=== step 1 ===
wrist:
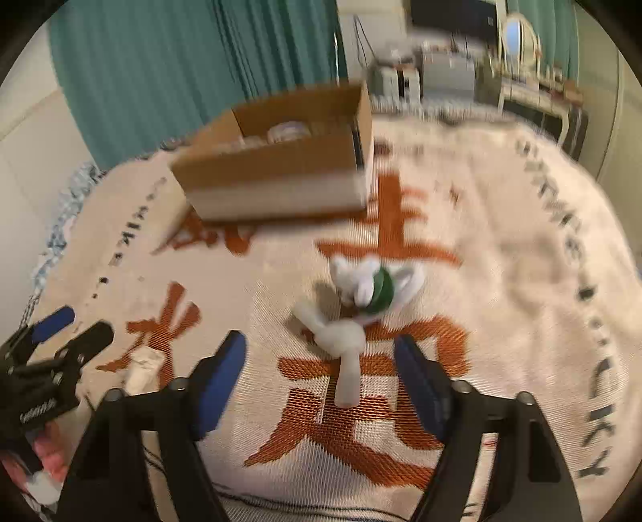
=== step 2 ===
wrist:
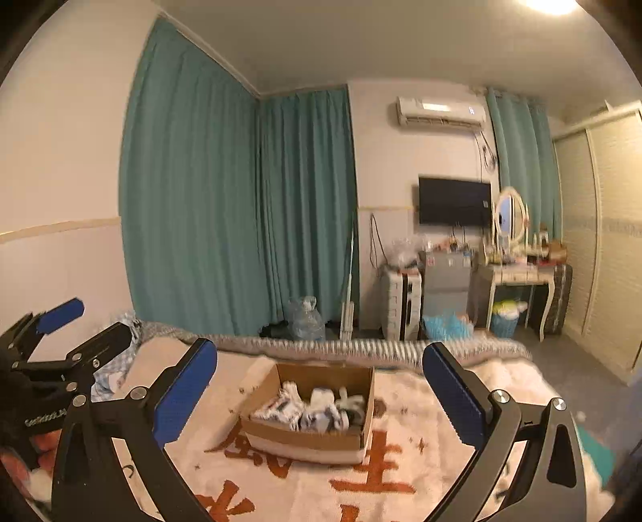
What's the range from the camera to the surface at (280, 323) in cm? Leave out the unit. 242.5
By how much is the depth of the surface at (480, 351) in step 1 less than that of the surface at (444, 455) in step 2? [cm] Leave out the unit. 17.8
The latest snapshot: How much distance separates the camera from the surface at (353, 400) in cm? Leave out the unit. 41.0
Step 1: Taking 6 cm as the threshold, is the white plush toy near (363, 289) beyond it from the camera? Yep.
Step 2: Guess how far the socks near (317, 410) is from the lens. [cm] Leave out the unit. 40.3
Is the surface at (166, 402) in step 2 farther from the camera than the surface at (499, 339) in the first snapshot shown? Nope.
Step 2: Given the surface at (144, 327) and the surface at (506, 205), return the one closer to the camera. surface at (144, 327)
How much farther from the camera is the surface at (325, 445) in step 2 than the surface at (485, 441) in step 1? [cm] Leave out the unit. 20.9
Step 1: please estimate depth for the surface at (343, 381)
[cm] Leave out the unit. 15.1
